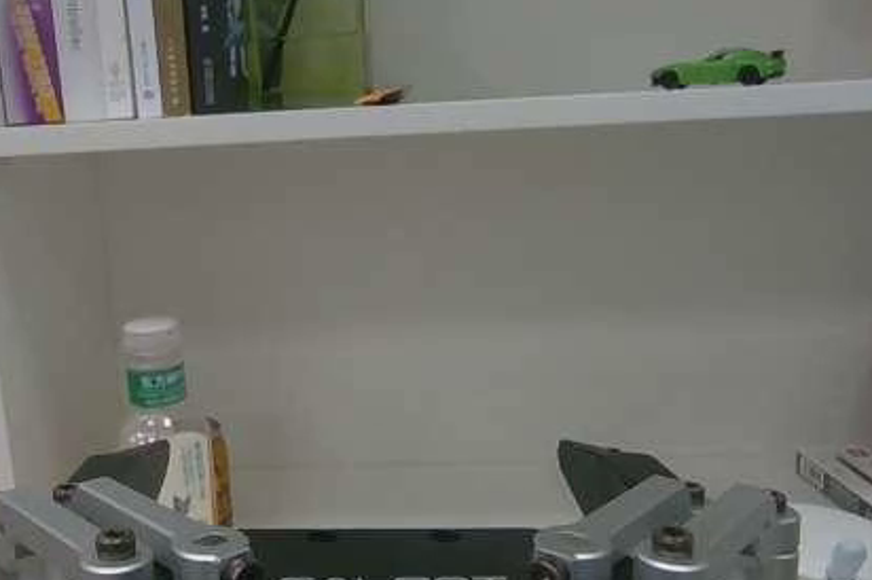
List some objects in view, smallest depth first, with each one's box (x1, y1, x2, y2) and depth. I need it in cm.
green toy car: [652, 49, 787, 91]; 54.1 cm
plastic bottle: [121, 318, 233, 525]; 59.4 cm

